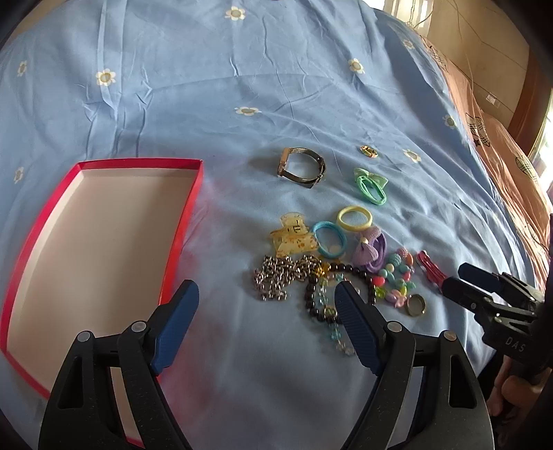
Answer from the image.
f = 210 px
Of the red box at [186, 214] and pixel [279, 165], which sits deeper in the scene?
Probably pixel [279, 165].
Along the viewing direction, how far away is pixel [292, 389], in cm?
Approximately 11.5 centimetres.
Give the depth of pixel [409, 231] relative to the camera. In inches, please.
I'd estimate 8.6 inches.
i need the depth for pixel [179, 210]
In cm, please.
It's about 21.2 centimetres away.
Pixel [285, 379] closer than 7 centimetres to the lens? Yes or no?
No
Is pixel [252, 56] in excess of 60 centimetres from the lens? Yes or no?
No
